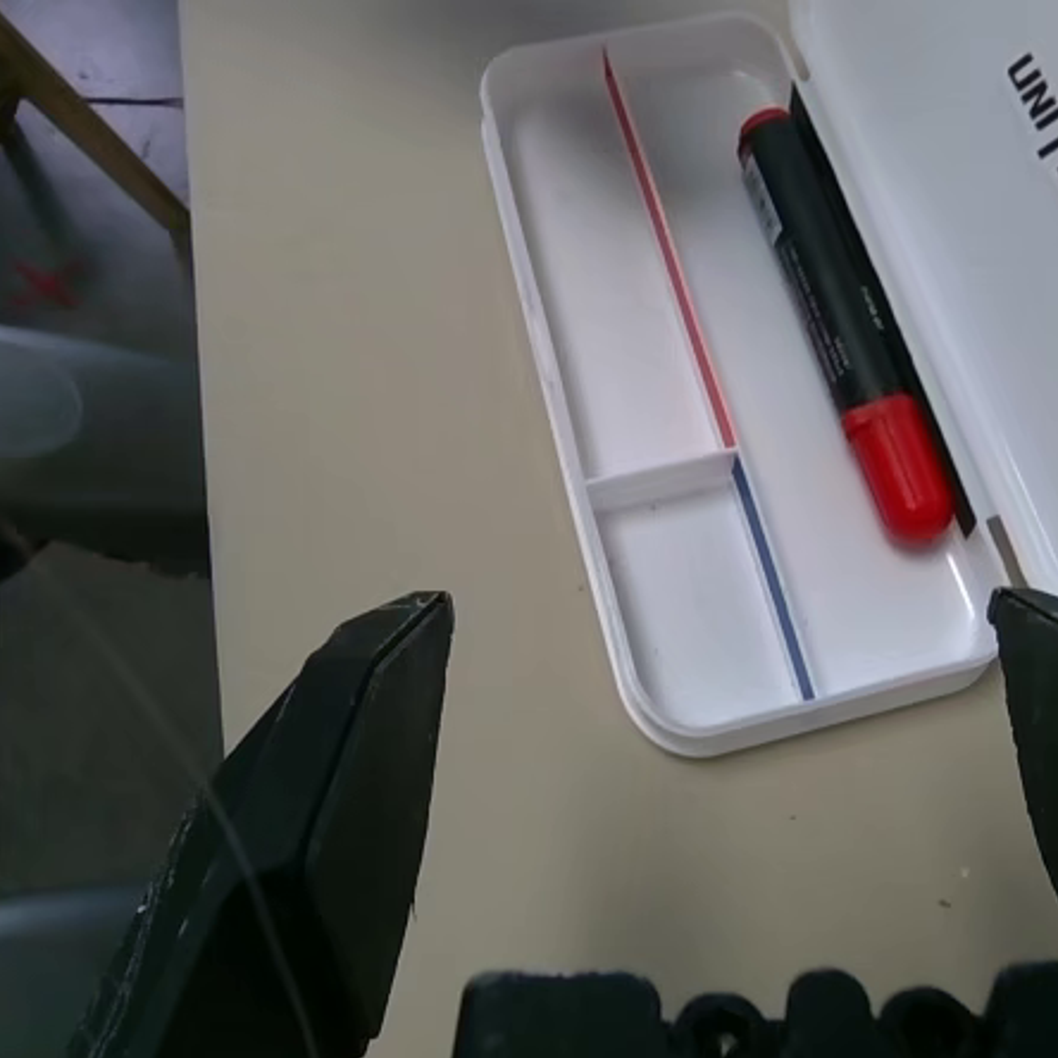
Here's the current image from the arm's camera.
Q1. For my lab report, what is the width of the red marker located at 890,439 (cm)? Roughly is fine. Answer in JSON.
A1. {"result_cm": 2}

Q2. If I'm looking through this camera, how far away is the red marker located at 890,439 (cm)? Roughly is fine. Answer in JSON.
A2. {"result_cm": 22}

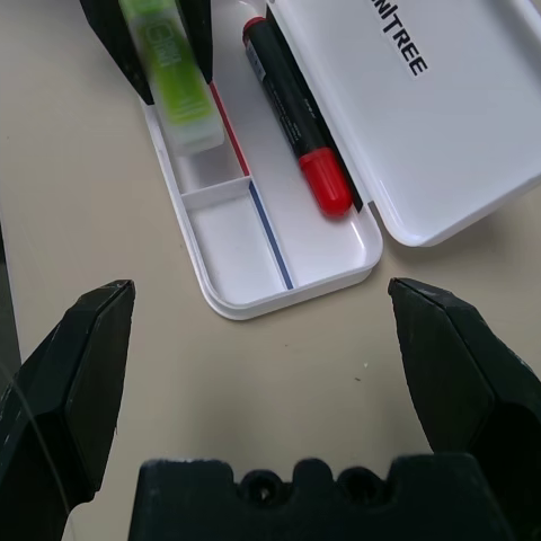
Q3. If I'm looking through this camera, how far away is the red marker located at 319,166 (cm)? Roughly is fine. Answer in JSON.
A3. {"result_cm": 22}

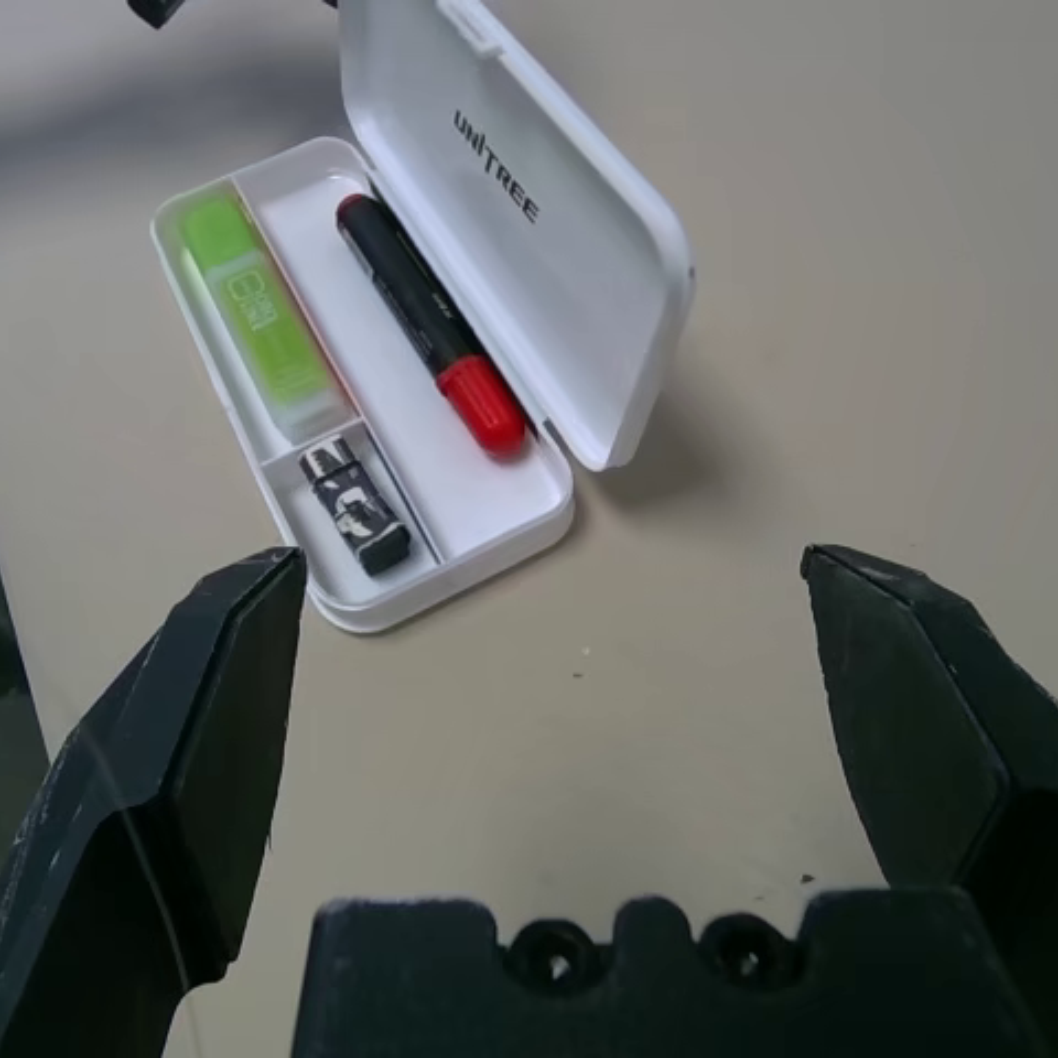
Q4. If I'm looking through this camera, how far away is the lime-green highlighter located at 278,351 (cm)? Roughly is fine. Answer in JSON.
A4. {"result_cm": 30}

